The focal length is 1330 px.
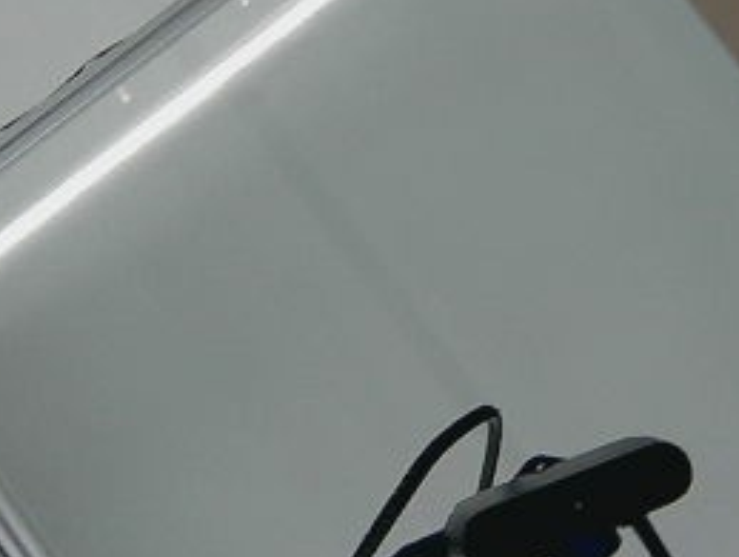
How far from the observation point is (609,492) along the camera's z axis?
1.484ft

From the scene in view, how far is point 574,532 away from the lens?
0.450m

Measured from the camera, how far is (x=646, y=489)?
0.454m

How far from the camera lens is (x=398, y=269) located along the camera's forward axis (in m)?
2.648

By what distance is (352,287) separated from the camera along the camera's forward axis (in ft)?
8.700

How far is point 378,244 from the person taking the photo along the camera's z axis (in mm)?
2649
